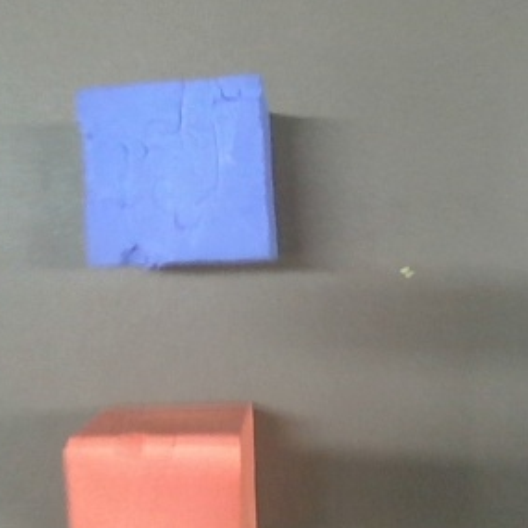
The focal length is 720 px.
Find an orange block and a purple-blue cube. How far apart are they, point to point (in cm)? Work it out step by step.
Orange block: at (158, 477), depth ≈ 24.4 cm
Purple-blue cube: at (175, 152), depth ≈ 23.3 cm
Offset in the image plane ≈ 10.8 cm
Depth offset = 24.4 - 23.3 = 1.1 cm
Distance = √(offset in the image plane² + depth offset²) = √(10.8² + 1.1²) = 10.9 cm
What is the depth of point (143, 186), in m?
0.235
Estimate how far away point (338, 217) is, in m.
0.288
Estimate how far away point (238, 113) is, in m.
0.230
